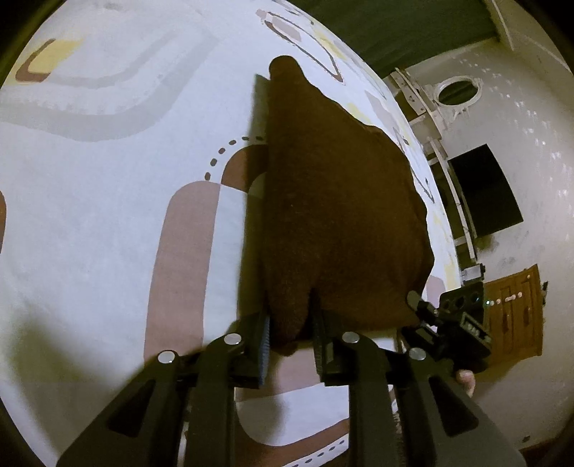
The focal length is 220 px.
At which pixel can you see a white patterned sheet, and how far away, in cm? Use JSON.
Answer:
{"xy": [107, 214], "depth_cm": 8.2}

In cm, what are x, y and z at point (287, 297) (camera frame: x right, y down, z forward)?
(0.0, 2.8, 10.3)

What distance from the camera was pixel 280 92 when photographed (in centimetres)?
15.6

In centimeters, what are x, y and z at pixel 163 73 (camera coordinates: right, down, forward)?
(-10.4, -13.8, 12.0)

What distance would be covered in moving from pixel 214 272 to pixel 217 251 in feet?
0.04

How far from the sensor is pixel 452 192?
4.801ft

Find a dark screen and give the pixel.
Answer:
[484,190]

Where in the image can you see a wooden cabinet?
[517,309]

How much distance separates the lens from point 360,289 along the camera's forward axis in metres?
0.13

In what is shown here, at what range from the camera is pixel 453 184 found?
1487 millimetres

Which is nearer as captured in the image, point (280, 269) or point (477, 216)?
point (280, 269)

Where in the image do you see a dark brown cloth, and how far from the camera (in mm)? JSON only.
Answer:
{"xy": [334, 214], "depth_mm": 130}

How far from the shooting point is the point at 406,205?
20.6 centimetres

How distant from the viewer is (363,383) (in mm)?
53

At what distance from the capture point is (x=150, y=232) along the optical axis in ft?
0.32

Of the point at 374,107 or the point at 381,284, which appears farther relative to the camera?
the point at 374,107

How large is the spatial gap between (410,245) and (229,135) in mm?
185

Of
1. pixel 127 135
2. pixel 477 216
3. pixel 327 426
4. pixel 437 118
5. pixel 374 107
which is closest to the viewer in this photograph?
pixel 127 135

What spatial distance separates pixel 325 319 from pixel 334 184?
0.09m

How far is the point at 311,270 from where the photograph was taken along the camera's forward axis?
111mm

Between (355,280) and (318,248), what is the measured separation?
36mm
